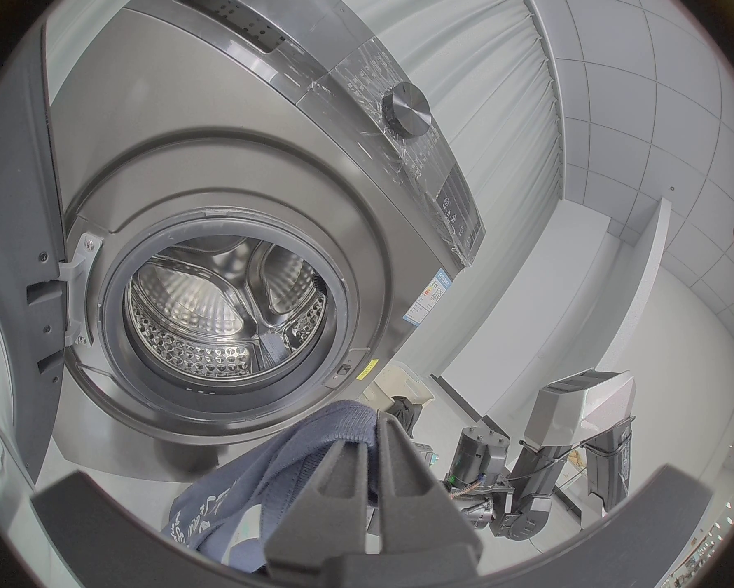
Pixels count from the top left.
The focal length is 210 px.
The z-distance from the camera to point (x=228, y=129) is 12.7 centimeters.
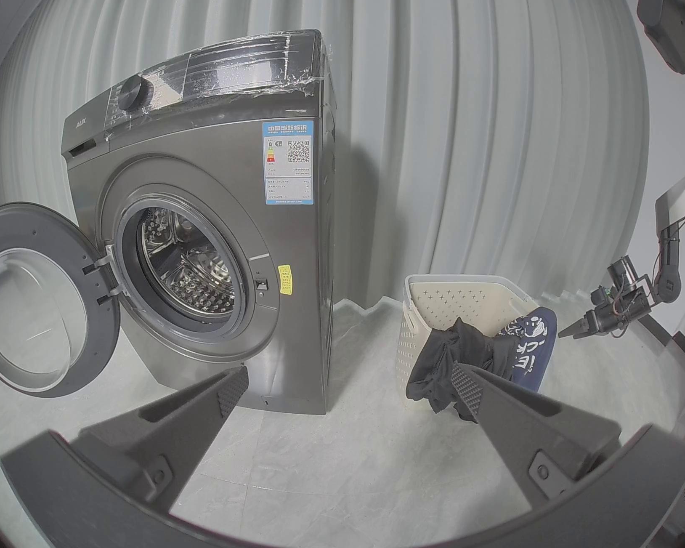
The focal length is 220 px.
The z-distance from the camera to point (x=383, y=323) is 96.2 centimeters.
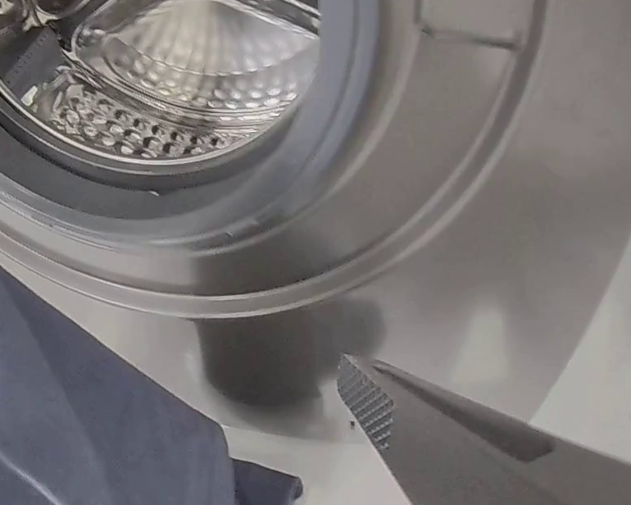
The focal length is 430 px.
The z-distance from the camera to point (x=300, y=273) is 27.2 centimeters.
